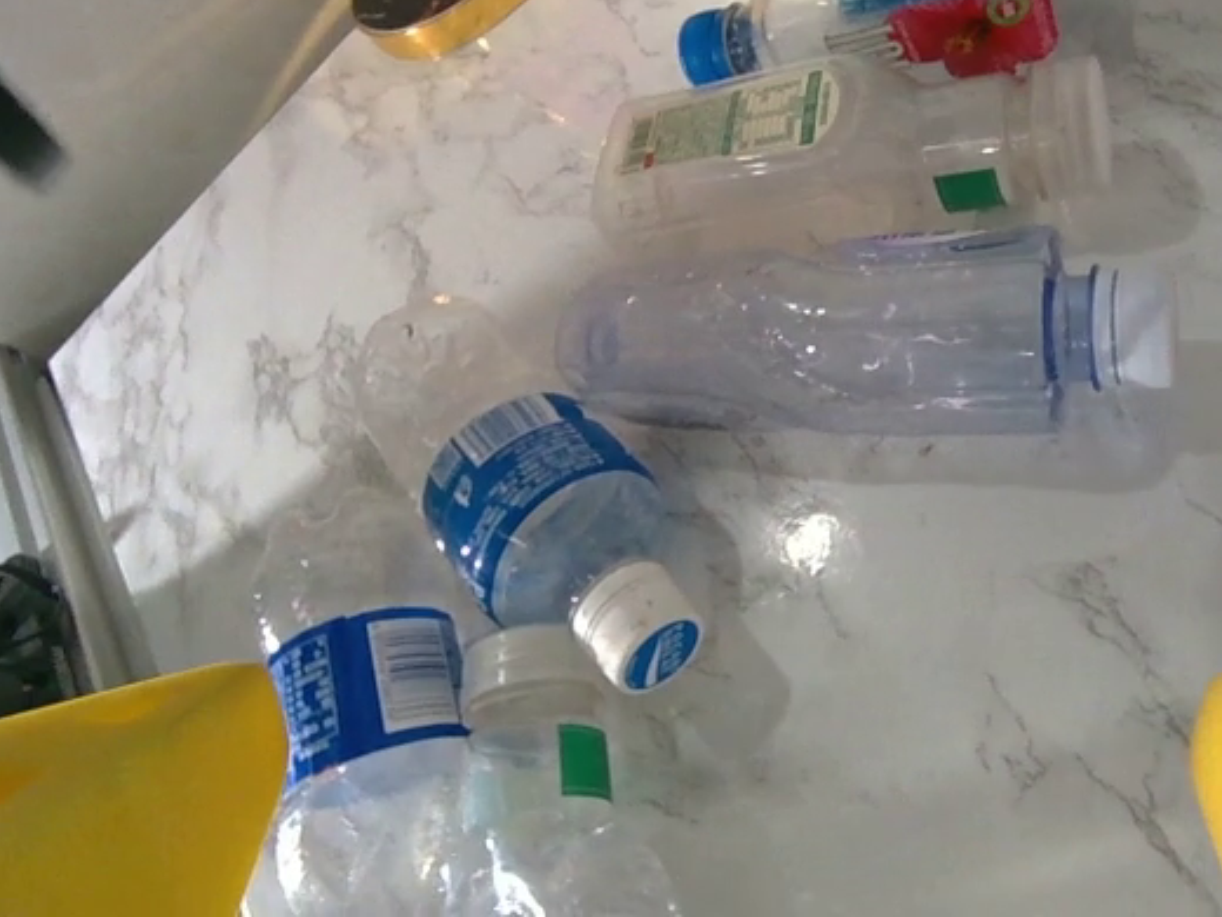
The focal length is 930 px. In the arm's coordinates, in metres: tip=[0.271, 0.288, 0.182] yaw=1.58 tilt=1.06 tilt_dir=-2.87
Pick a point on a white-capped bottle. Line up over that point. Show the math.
White-capped bottle: at (797, 158)
Going straight down, the gripper lands at: (1034, 850)
Error right in the picture: about -0.028 m
Error up in the picture: about 0.182 m
Picture right, in the arm's axes = (cos(yaw), sin(yaw)) = (cos(1.58), sin(1.58)) = (-0.009, 1.000)
Picture up, in the arm's axes = (-sin(yaw), cos(yaw)) = (-1.000, -0.009)
Move = error right * picture right + error up * picture up = -0.028 * (-0.009, 1.000) + 0.182 * (-1.000, -0.009) = (-0.182, -0.030) m
Goal = tip + move = (0.271, 0.288) + (-0.182, -0.030) = (0.089, 0.258) m
Length of the move = sqrt((-0.182)^2 + (-0.030)^2) = 0.184 m
Lined up before moving (within 0.02 m)? 0.184 >= 0.02, so no
